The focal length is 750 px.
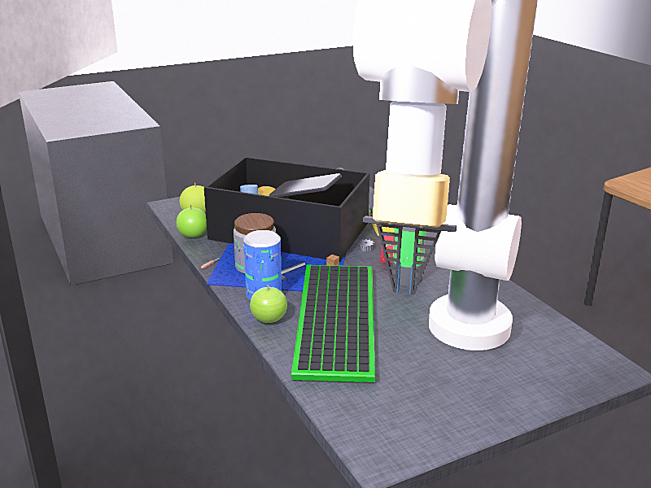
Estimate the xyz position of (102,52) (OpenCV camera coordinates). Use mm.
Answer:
(-1792, -1538, 5993)

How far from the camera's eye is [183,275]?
9.259 ft

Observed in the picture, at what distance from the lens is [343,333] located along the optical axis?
1.250 meters

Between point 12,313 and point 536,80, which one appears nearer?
point 12,313

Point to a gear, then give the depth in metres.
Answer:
(365, 246), 1.553 metres

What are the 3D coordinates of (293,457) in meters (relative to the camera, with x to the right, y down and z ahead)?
(-0.084, 0.558, 1.951)

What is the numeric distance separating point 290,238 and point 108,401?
3.125 feet

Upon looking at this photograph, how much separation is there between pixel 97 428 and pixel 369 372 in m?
1.168

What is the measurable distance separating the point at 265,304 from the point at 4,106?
13.603 ft

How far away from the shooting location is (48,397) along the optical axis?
2167 mm

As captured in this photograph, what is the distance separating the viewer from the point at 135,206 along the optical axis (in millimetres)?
2733

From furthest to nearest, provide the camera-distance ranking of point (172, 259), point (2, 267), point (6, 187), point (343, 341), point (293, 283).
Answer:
point (6, 187) > point (172, 259) > point (293, 283) > point (343, 341) > point (2, 267)

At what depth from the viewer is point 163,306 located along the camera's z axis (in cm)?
262.2

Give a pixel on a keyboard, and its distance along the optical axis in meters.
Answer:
[335,325], 1.277 meters

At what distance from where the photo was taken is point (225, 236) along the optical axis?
62.37 inches

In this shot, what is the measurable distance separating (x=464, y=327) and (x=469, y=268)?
106mm

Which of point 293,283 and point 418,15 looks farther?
point 293,283

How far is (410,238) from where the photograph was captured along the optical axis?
1.388 metres

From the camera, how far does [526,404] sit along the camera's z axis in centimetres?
111.6
